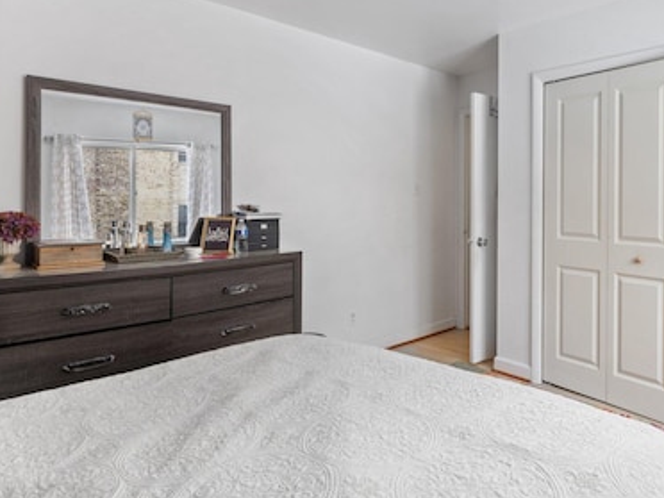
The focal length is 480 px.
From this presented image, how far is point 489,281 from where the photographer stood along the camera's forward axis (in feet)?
12.2

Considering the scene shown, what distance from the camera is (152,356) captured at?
2.57 m

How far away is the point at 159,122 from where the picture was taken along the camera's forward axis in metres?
3.01

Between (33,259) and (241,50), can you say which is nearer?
(33,259)

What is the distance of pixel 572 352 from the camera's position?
3.05 m

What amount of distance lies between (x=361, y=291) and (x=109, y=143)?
6.93ft

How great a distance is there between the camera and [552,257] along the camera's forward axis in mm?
3104

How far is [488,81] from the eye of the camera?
14.1ft

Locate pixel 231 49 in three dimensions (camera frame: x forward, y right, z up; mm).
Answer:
(3229, -635, 1338)

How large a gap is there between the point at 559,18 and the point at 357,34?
1488mm

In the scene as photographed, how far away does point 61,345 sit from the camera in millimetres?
2356

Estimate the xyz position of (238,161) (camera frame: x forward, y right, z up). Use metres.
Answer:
(3.35, -0.59, 0.61)

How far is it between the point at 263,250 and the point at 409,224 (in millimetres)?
1649

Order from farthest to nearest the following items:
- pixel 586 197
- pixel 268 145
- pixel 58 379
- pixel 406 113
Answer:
pixel 406 113, pixel 268 145, pixel 586 197, pixel 58 379

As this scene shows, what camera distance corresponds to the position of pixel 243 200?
3386 millimetres

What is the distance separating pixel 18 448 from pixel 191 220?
206 cm

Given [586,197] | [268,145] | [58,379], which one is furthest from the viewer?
[268,145]

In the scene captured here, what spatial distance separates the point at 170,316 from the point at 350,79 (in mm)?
2290

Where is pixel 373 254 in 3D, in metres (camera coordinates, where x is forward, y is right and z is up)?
(4.13, 0.40, -0.03)

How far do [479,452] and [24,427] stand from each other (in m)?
1.05

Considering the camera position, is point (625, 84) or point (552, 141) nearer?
point (625, 84)

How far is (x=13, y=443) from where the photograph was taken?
1236 mm

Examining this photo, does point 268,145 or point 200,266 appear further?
point 268,145
